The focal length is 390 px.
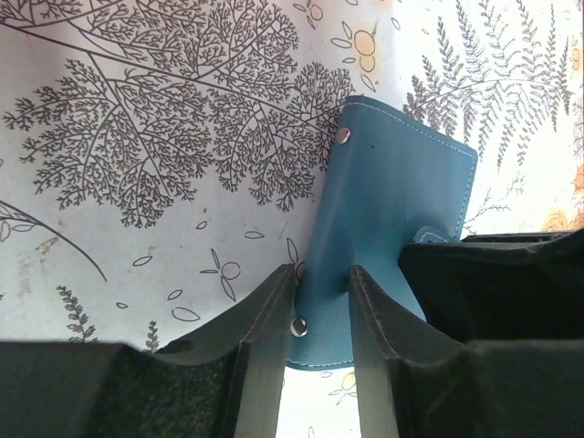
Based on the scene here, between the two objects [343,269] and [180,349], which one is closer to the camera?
[180,349]

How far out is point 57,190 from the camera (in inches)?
4.48

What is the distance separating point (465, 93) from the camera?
0.193 metres

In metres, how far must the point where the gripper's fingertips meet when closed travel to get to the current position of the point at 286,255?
0.015

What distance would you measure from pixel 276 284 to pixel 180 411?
75 millimetres

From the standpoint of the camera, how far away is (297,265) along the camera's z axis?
6.10 inches

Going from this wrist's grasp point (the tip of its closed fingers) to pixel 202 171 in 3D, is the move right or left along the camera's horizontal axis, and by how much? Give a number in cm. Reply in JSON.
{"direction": "left", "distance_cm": 4.0}

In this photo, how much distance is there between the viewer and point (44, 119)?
111 millimetres

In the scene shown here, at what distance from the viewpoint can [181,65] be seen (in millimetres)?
126

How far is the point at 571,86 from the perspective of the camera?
9.64 inches

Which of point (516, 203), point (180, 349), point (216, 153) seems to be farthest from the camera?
point (516, 203)

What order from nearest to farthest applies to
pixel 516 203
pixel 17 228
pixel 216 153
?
1. pixel 17 228
2. pixel 216 153
3. pixel 516 203

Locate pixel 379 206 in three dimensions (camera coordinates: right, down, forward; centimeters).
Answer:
(3.4, -0.5, 15.0)

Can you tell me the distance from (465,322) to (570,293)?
5.2 cm

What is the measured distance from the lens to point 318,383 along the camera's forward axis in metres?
0.167

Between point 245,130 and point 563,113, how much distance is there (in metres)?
0.224

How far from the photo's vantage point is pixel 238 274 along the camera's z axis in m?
0.143

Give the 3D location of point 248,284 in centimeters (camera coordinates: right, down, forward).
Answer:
(-1.6, 2.4, 14.6)

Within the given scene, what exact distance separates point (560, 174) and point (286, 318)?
0.750 feet

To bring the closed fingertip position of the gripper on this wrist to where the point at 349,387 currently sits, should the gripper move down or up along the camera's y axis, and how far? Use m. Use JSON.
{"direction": "down", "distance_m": 0.057}

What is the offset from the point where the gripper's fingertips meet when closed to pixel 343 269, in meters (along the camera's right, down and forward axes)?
(0.009, -0.001, -0.001)

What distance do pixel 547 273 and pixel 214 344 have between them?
0.249 feet

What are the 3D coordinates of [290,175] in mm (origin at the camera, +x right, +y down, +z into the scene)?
(0, -16, 149)

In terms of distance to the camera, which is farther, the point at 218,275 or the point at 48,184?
the point at 218,275

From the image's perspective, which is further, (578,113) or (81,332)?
(578,113)

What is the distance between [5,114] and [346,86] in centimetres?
11.1

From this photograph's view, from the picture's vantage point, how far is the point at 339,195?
14.2 centimetres
